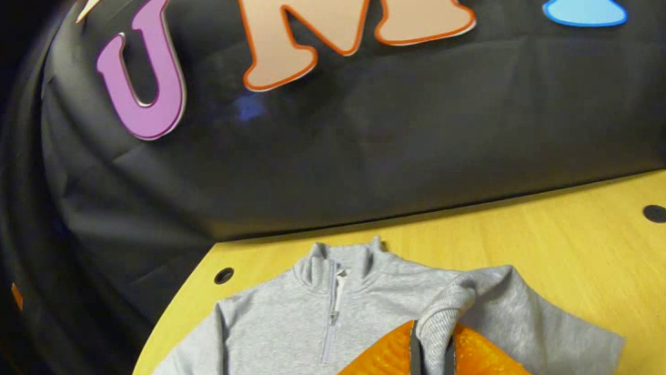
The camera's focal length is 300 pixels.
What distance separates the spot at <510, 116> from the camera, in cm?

I'd say 38.9 cm.

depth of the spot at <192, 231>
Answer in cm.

70.7 cm, roughly.

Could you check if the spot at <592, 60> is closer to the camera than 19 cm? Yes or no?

no

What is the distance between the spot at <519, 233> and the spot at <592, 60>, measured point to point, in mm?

Around 367 mm, point to point.

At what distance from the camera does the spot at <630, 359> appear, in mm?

Looks like 127 mm.

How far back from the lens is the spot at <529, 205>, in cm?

Estimated at 44.0 cm.

